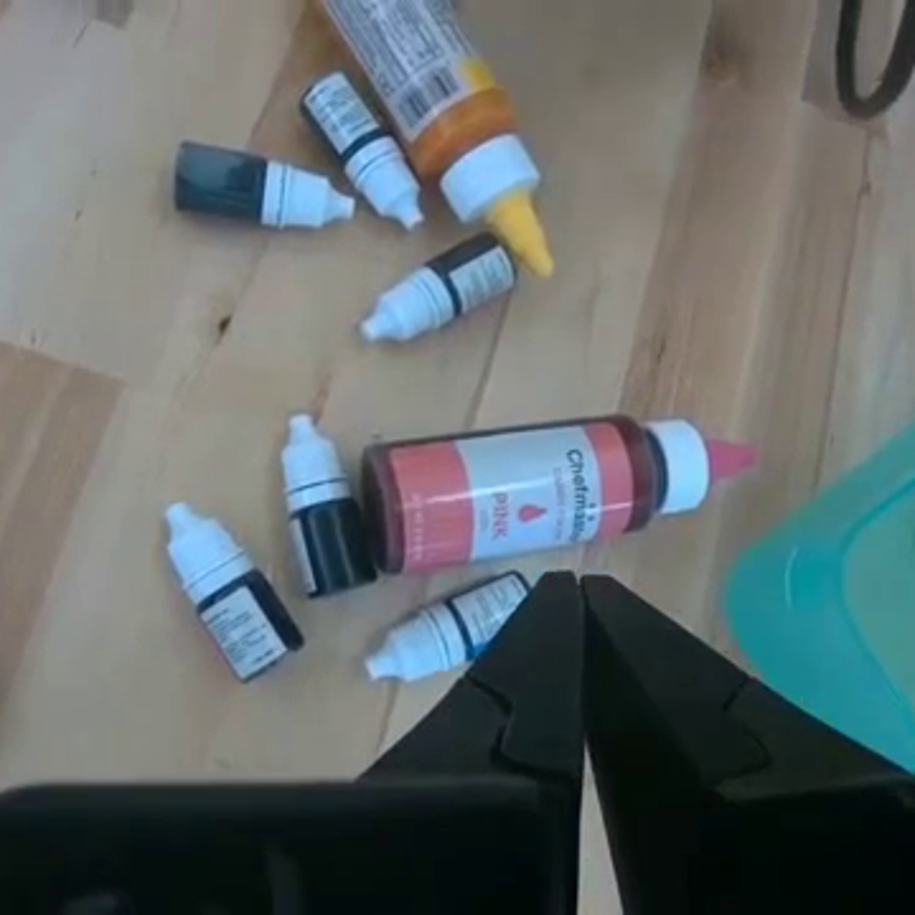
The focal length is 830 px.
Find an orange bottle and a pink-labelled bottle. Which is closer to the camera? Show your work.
Orange bottle: pixel (448, 102), depth ≈ 23.3 cm
Pink-labelled bottle: pixel (476, 496), depth ≈ 21.2 cm
Comparison: 21.2 < 23.3
Closer: pink-labelled bottle
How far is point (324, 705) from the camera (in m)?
0.223
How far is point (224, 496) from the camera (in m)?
0.226
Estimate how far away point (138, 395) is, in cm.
22.4
